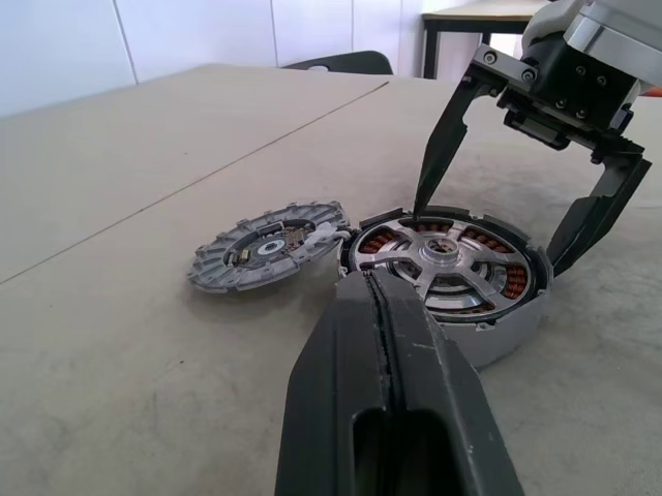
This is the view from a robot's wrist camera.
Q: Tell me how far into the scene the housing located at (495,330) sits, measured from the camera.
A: 15.3 centimeters
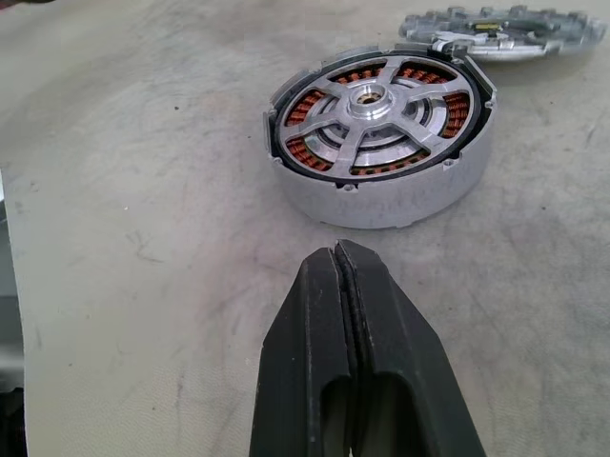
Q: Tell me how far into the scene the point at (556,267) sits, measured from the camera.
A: 12.7 centimeters
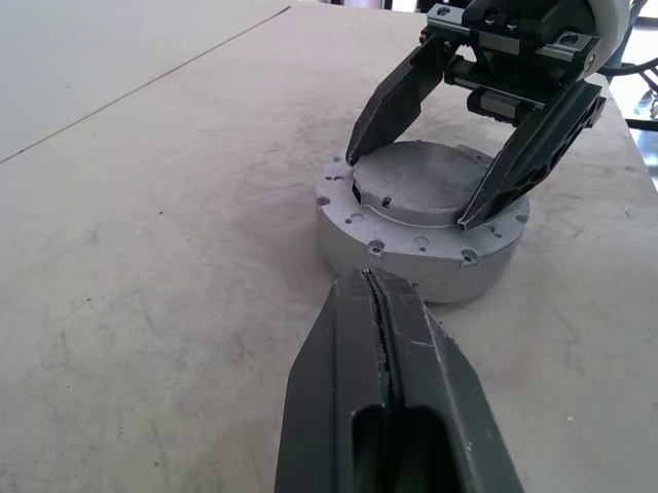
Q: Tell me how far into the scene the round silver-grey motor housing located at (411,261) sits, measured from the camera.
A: 15.1 centimeters
